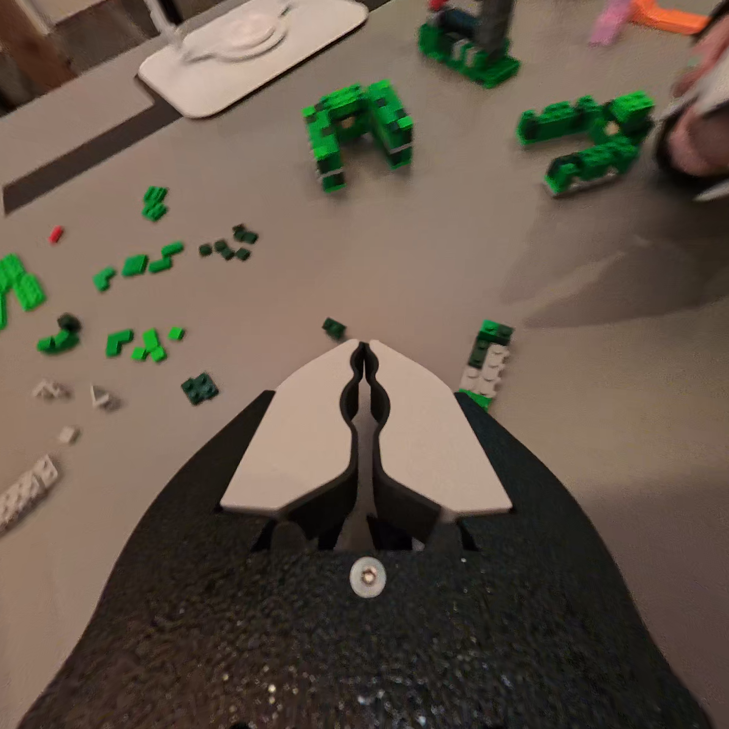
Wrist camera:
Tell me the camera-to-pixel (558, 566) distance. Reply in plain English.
About 5.5 cm from the camera.
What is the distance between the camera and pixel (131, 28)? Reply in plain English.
It's about 203.5 cm away.
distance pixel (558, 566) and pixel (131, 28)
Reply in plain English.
Roughly 340.6 cm.
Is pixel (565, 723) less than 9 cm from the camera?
yes
